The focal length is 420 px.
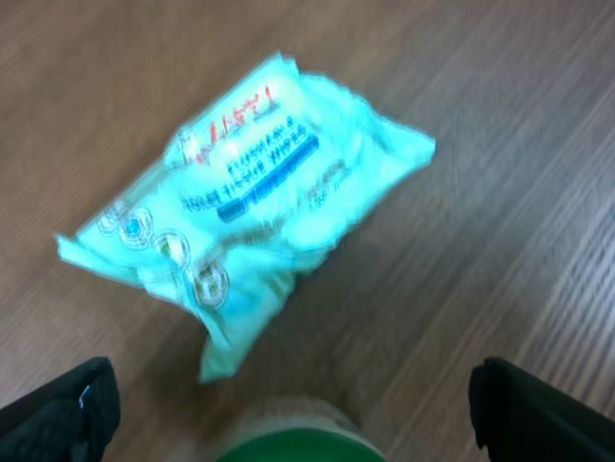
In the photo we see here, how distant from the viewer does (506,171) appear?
7.44 inches

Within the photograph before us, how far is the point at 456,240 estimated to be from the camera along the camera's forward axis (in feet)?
0.588

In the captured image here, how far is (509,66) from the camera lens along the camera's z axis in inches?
7.99

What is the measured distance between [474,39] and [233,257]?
16.7 cm

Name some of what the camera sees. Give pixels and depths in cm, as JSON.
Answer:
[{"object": "pale teal tissue pack", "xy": [241, 193], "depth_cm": 14.6}]

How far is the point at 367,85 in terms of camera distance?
0.194 m

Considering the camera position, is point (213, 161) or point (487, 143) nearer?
point (213, 161)

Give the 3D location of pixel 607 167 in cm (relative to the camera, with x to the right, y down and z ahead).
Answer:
(13.9, -2.9, 19.4)

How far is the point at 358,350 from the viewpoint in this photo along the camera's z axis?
0.540 ft

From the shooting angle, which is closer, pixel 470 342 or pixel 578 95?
pixel 470 342

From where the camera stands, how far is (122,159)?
0.176m

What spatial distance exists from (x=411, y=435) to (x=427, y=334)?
3.9cm

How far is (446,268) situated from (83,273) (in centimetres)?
14.8

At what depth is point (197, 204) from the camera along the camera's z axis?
13.6 centimetres

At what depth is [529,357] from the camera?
0.170 meters

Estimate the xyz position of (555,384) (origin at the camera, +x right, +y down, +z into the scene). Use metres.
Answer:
(0.100, 0.062, 0.168)

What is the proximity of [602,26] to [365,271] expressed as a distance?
0.180m
